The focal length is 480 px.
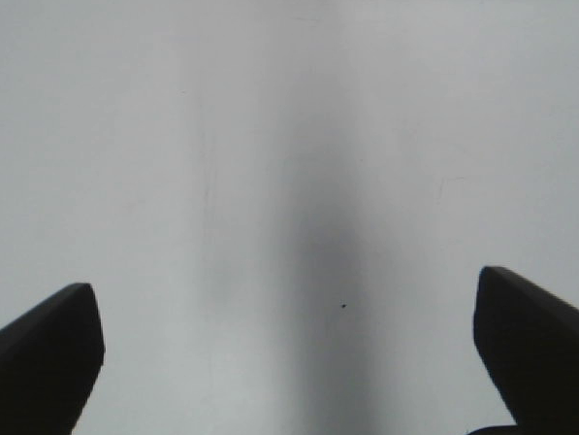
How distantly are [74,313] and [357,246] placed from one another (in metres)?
0.26

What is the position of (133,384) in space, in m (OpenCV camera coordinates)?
(-0.106, 0.113, 0.336)

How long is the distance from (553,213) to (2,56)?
424 millimetres

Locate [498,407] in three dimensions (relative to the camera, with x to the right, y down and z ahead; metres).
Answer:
(0.147, 0.132, 0.345)

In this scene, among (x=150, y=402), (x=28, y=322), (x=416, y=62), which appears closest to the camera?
(x=28, y=322)

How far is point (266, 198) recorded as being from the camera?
1.154ft

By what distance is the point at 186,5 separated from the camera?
14.20 inches

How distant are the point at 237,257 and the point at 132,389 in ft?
0.37

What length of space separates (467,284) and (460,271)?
0.034 ft

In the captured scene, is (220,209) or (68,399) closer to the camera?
(68,399)

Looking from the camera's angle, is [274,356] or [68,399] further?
[274,356]

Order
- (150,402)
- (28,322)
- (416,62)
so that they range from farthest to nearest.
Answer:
(416,62) > (150,402) > (28,322)

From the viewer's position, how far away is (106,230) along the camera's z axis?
344 millimetres

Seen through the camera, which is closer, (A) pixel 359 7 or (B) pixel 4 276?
(B) pixel 4 276

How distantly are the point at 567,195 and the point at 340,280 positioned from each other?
0.602 ft

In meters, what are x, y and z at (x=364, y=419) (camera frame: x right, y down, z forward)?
(0.051, 0.139, 0.340)

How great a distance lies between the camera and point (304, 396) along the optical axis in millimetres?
340

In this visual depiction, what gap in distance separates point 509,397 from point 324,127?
0.27 meters

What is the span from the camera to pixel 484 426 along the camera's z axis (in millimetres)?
343

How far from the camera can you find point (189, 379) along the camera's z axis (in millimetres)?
338

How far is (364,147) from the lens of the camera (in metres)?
0.36

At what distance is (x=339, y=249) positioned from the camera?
351 millimetres

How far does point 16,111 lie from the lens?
348 millimetres
